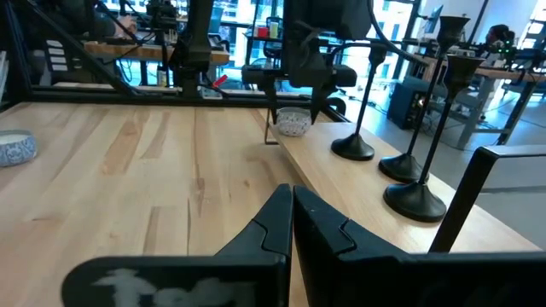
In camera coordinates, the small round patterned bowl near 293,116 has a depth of 18 in.
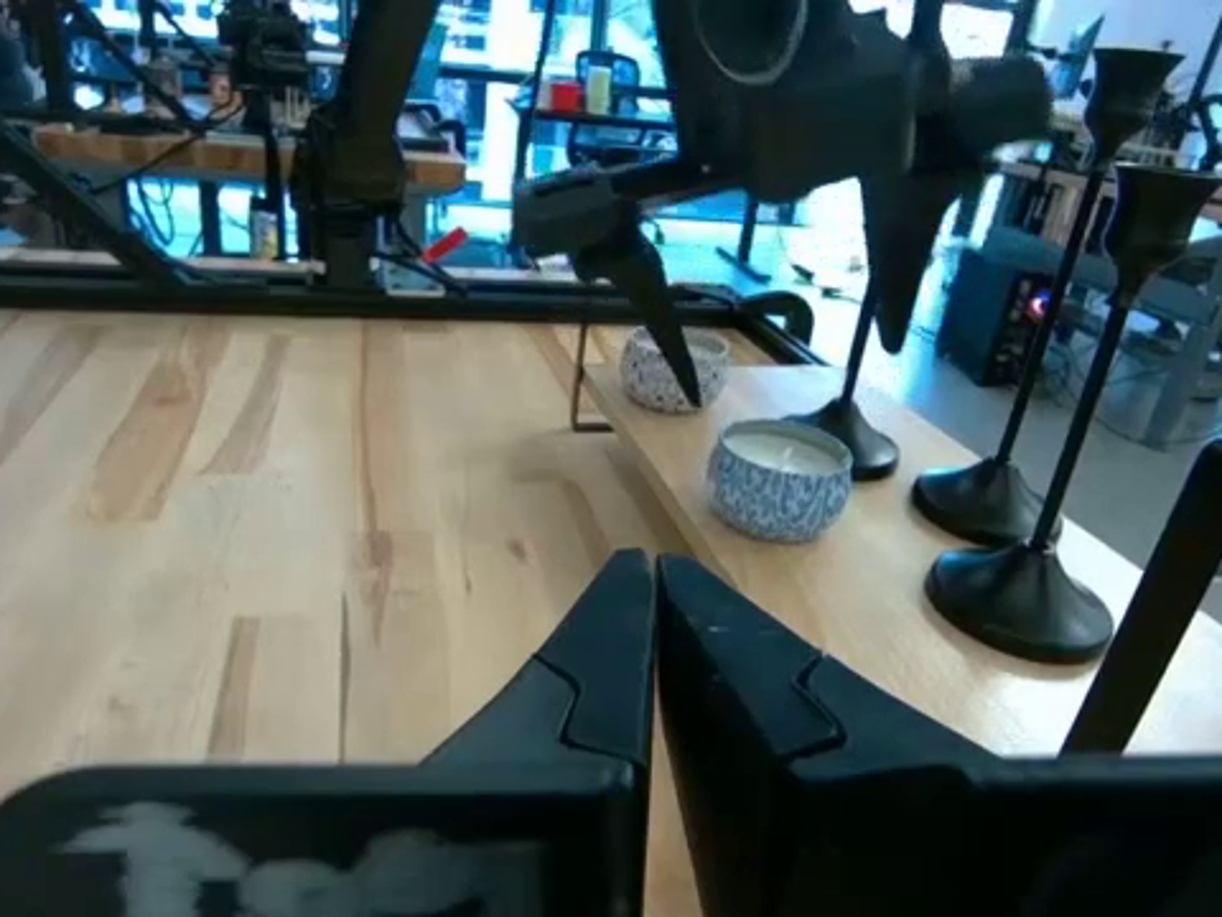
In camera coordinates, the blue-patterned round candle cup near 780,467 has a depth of 14 in.
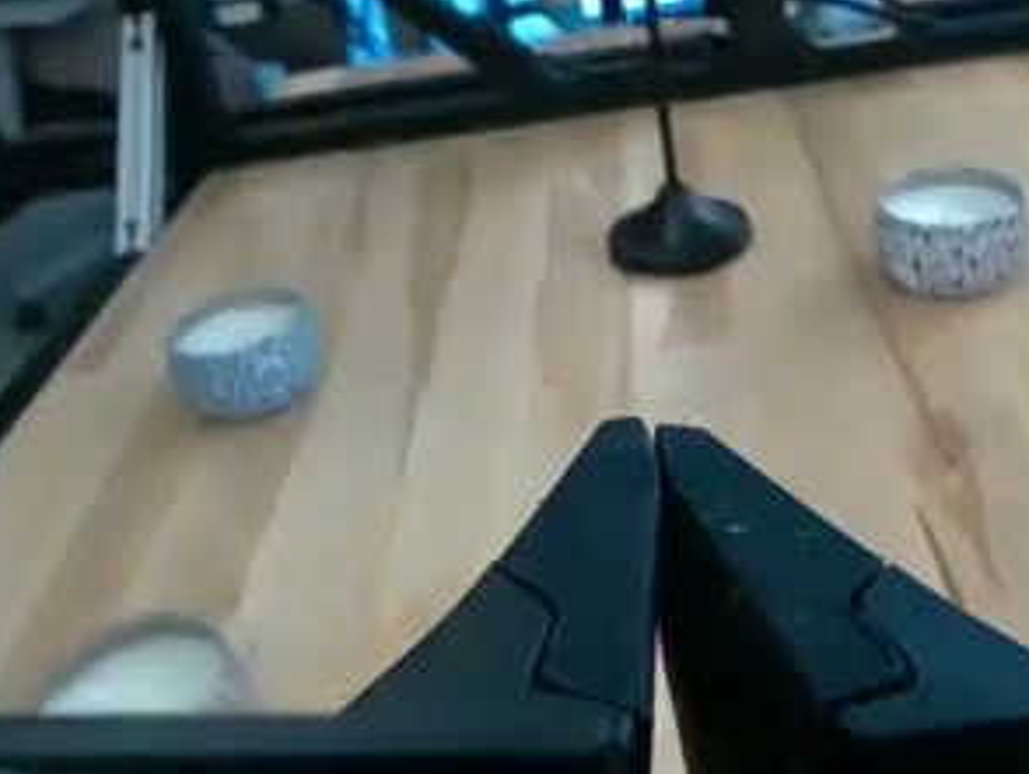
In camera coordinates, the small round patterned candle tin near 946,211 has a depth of 18 in.
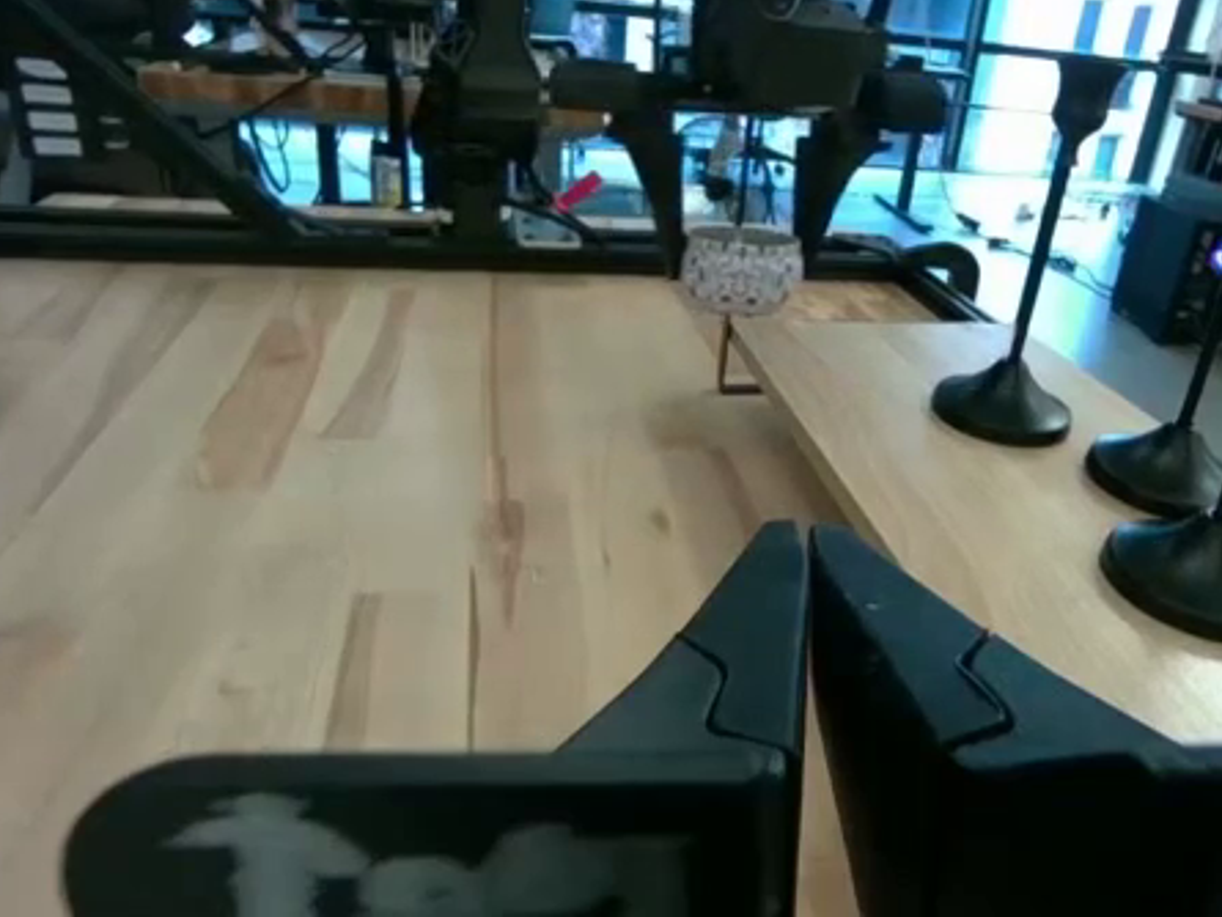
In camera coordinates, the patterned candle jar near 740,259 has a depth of 16 in.
